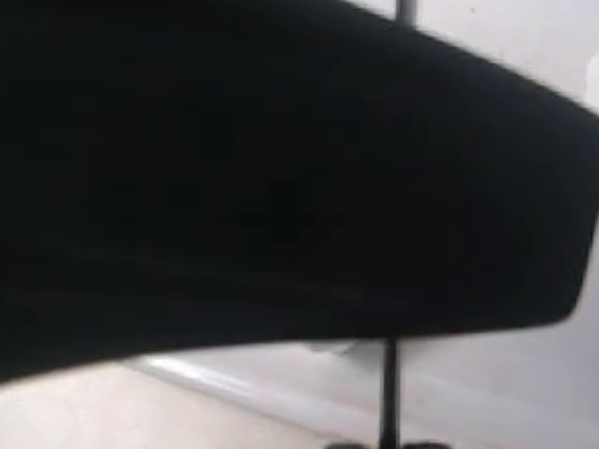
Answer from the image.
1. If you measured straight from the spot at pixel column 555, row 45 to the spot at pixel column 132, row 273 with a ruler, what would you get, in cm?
18.4cm.
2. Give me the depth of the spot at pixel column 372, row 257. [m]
0.072m.
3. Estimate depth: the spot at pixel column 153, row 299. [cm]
6.5cm.
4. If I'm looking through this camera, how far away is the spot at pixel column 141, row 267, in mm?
64mm.
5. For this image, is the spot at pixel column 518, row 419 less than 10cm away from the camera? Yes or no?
No.
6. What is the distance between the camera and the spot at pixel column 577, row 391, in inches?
7.9in.
